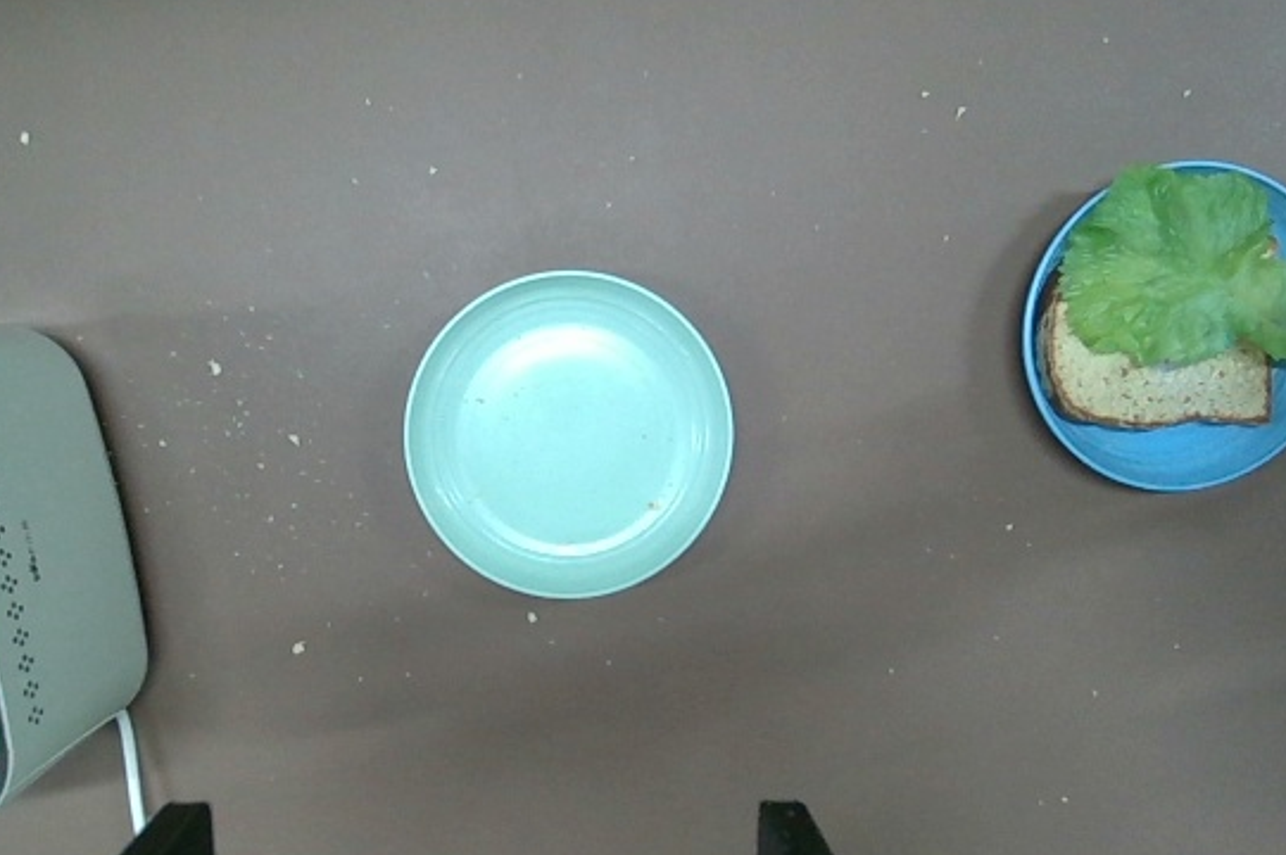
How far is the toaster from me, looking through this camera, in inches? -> Roughly 17.8 inches.
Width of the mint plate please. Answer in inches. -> Looks like 7.8 inches.
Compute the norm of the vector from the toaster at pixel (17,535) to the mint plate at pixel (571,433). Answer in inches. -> About 12.1 inches.
